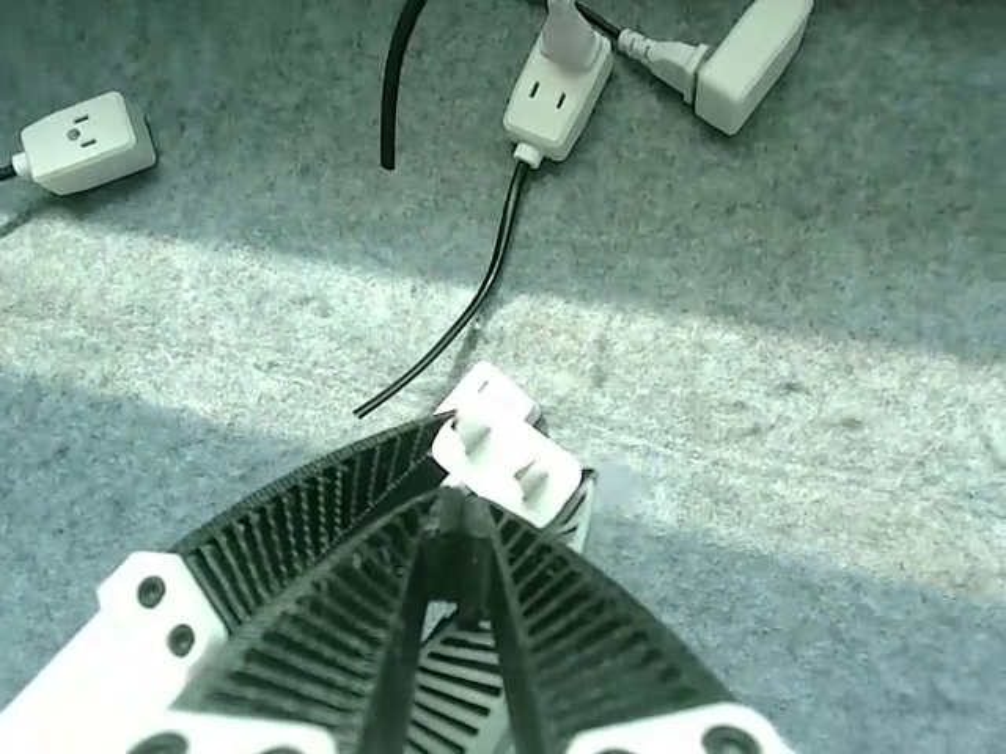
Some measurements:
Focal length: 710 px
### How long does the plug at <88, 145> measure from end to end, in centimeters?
5.7 centimeters.

